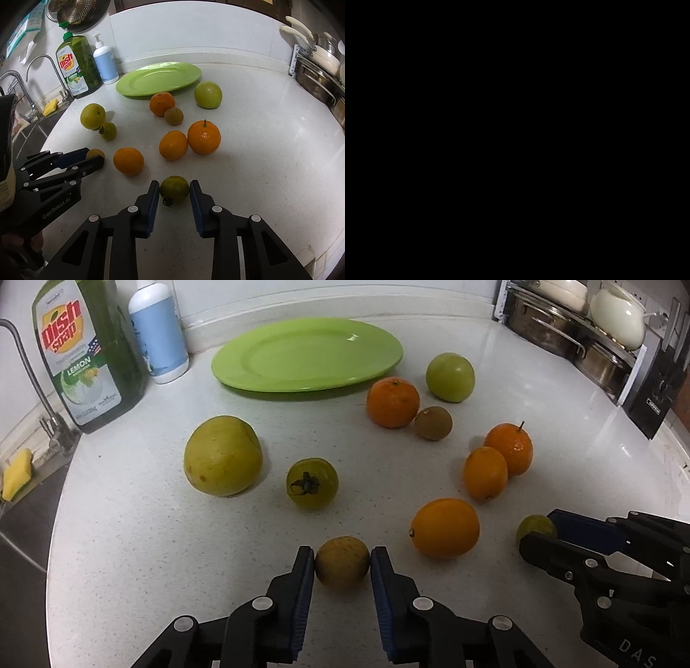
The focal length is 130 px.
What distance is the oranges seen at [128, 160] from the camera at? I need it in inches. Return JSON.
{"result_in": 5.4}
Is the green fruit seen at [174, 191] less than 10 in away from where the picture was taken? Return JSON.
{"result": true}
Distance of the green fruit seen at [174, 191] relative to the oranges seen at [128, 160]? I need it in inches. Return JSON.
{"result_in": 2.4}
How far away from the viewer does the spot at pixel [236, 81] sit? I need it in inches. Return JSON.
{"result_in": 11.4}
